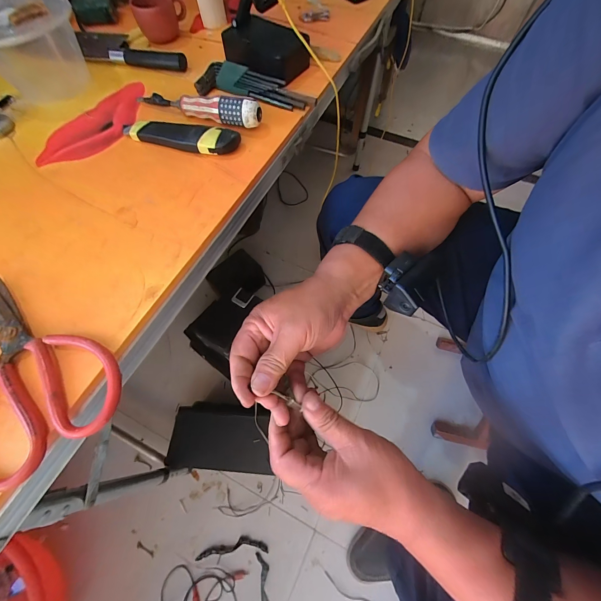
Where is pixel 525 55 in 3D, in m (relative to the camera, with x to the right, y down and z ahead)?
(0.159, -0.174, 0.193)

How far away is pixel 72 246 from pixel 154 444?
564 mm

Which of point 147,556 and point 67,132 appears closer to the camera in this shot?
point 67,132

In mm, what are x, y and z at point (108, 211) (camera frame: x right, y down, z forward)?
(-218, -101, 311)

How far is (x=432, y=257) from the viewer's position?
1.058 feet

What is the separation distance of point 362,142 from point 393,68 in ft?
0.722

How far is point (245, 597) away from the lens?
563mm

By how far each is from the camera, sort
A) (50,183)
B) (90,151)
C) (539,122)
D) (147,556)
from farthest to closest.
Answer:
(147,556) → (90,151) → (50,183) → (539,122)

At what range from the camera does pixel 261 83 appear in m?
0.395

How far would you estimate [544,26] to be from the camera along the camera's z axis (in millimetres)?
180

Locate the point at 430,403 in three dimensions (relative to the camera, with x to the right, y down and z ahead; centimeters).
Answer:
(34.6, 27.5, 72.6)

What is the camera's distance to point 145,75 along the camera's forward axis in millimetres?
423

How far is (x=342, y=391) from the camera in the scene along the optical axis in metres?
0.714

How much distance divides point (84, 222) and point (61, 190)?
0.063 meters

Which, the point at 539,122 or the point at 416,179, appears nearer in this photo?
the point at 539,122

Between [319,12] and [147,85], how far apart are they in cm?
32.9

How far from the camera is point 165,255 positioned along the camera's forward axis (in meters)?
0.287

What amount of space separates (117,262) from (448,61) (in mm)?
1684

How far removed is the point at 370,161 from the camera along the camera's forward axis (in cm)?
107.2

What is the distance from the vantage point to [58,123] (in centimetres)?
37.8

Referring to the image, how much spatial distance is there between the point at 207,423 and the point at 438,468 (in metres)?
0.558

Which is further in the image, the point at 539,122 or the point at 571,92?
the point at 539,122

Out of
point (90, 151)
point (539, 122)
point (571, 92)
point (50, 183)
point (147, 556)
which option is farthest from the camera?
point (147, 556)
